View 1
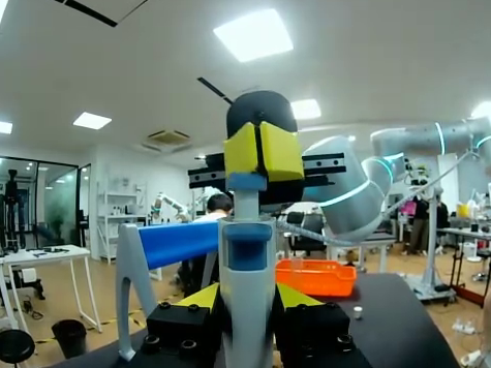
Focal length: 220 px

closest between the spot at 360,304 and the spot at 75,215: The spot at 360,304
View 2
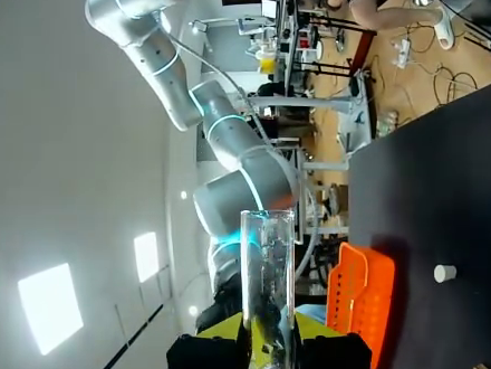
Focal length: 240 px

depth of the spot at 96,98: 7 ft
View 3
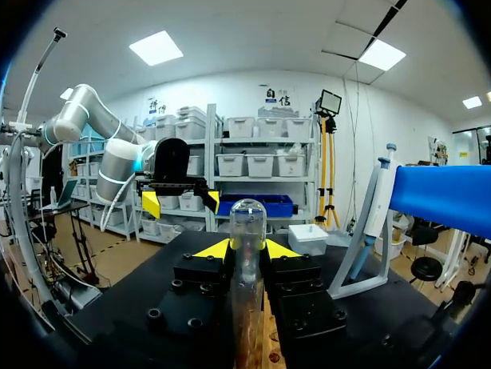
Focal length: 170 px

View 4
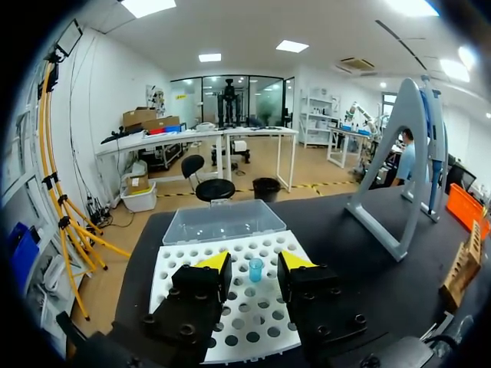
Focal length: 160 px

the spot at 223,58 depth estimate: 11 ft
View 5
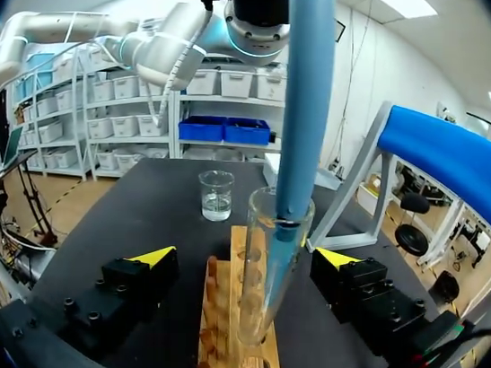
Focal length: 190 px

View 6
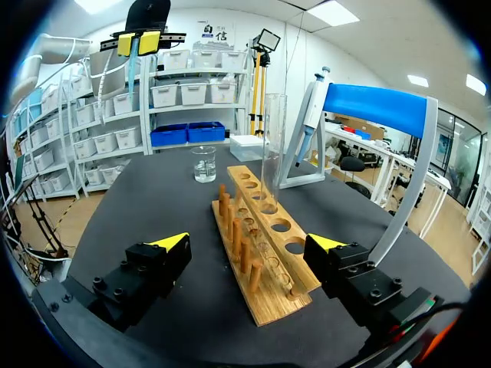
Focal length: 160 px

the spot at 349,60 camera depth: 8 ft
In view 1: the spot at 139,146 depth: 15 ft
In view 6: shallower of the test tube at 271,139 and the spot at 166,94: The test tube at 271,139
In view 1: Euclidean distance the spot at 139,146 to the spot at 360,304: 17 ft
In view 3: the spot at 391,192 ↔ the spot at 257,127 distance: 6 ft
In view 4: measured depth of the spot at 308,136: 14 ft
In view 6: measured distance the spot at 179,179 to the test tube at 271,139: 1 ft
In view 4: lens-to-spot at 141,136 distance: 4 ft
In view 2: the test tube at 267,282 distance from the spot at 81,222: 8 ft
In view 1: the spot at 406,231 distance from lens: 13 ft
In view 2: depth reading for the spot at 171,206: 13 ft
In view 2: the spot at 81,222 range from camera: 6 ft
